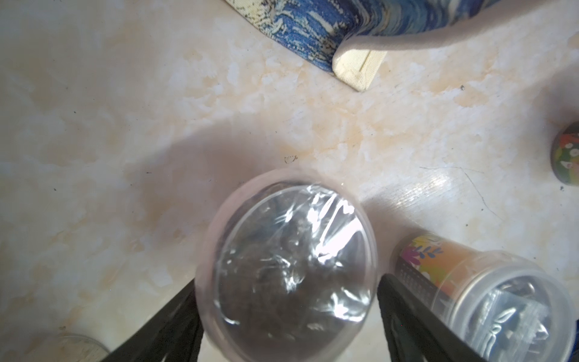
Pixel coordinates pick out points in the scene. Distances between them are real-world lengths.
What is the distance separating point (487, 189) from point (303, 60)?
6.68 inches

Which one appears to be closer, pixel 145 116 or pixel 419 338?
pixel 419 338

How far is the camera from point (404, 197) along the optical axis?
152 millimetres

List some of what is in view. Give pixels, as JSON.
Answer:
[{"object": "upright seed jar", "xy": [285, 260]}]

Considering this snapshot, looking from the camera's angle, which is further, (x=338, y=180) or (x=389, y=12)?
(x=338, y=180)

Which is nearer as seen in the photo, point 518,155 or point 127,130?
point 127,130

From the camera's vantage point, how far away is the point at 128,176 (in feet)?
0.434

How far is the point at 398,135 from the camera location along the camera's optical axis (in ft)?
0.485

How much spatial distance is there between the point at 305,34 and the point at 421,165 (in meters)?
0.120

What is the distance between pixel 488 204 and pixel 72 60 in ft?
1.004

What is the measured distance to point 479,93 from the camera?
151 mm

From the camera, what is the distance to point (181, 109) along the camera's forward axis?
132 millimetres

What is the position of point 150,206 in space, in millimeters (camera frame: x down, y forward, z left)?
(20, 135, 94)

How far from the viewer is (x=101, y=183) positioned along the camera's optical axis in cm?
13.1

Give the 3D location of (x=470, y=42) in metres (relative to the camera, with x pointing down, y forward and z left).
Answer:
(-0.090, 0.148, -0.132)

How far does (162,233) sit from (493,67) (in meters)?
0.264

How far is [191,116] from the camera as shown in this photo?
133 millimetres

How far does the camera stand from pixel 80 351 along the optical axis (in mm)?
133
